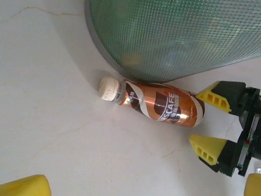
closer to viewer the bottle at (157, 102) vs the bin at (202, 12): bin
the bottle at (157, 102) grip opening (centimetres): 5.1
the bottle at (157, 102) max extent (centimetres): 16.5
